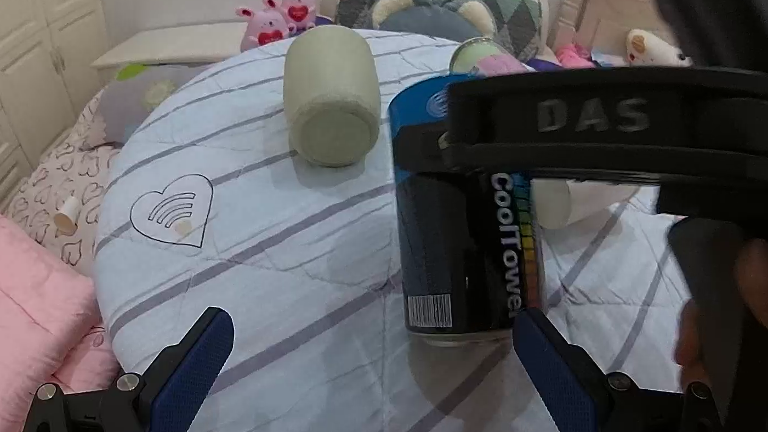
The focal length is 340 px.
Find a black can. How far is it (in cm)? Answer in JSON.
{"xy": [467, 229], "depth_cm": 12.0}
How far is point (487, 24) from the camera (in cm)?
84.9
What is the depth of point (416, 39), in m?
0.458
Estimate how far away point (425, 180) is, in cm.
13.0
